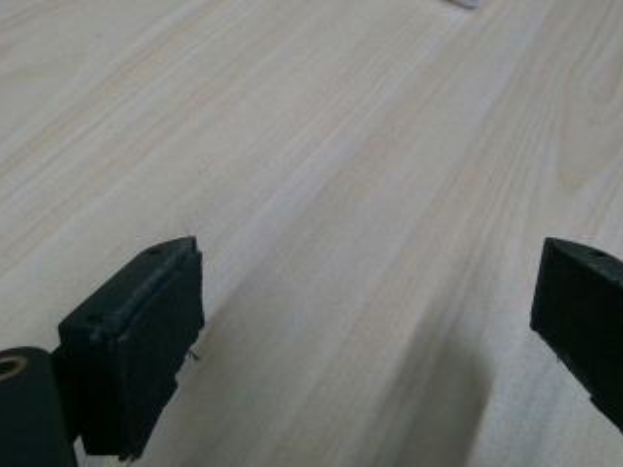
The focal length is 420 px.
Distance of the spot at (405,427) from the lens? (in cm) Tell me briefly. Somewhere near 10.3cm.
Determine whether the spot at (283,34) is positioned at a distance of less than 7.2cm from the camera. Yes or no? no
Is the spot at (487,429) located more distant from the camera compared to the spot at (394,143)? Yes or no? no
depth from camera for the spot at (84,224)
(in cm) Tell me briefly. Approximately 12.2cm.
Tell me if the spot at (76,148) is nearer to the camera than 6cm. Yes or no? no
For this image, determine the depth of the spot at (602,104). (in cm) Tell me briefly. About 16.3cm.
